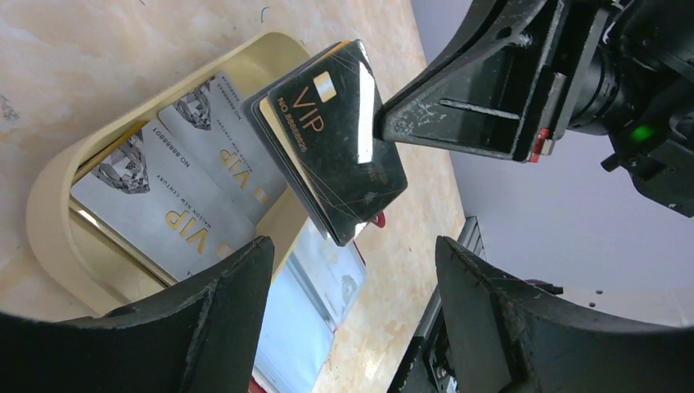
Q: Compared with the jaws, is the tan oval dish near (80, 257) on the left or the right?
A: left
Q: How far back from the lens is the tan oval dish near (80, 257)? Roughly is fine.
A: 115 mm
